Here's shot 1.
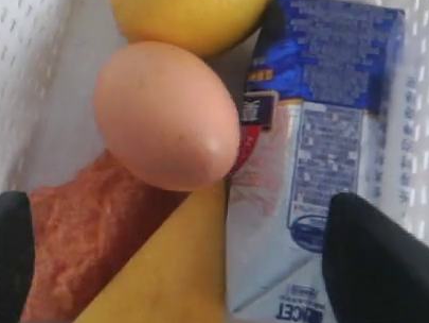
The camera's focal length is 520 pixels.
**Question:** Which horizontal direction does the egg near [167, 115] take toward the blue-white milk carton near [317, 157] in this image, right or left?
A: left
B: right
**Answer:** B: right

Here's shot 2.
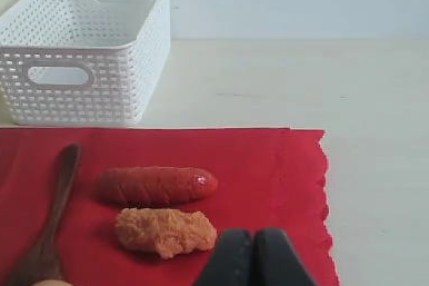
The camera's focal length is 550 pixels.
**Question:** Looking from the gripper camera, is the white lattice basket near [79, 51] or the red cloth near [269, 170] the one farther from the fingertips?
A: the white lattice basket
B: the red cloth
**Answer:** A: the white lattice basket

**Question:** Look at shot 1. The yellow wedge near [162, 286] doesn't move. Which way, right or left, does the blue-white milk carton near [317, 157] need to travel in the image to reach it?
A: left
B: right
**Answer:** A: left

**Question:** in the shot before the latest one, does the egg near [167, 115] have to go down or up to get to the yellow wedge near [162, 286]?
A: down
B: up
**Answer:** A: down

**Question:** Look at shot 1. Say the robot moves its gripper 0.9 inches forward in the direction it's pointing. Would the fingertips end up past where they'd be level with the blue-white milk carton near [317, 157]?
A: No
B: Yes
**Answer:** A: No

